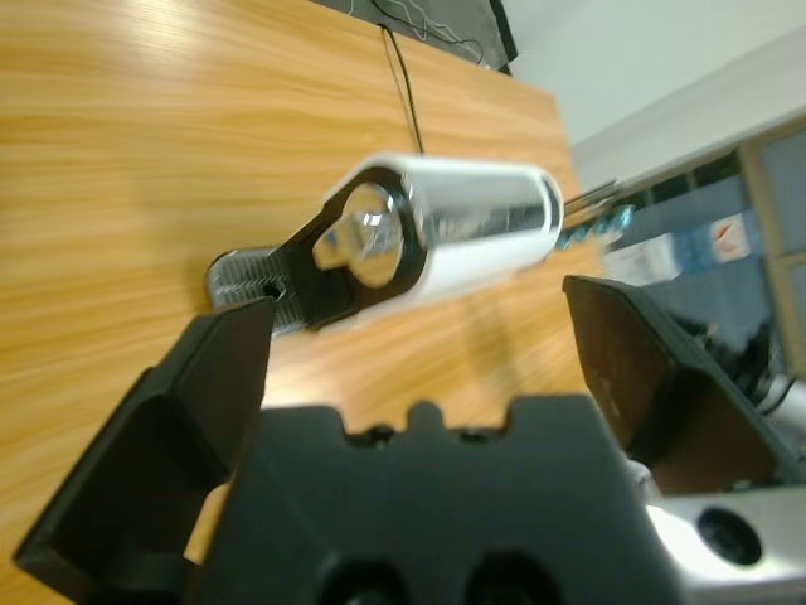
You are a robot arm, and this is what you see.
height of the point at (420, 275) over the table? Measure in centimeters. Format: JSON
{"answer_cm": 19.6}
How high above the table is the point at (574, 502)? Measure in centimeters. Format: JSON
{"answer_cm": 34.4}
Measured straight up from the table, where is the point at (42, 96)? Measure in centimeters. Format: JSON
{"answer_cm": 0.0}
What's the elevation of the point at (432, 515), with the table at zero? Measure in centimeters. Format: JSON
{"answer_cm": 33.2}
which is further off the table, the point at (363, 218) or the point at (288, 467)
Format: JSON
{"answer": "point at (288, 467)"}
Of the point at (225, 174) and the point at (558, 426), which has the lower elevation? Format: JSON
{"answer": "point at (225, 174)"}
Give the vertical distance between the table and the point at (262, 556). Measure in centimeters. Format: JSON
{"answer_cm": 32.0}
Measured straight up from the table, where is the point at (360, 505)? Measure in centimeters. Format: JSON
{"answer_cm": 32.5}
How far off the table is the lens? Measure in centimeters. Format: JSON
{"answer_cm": 36.7}
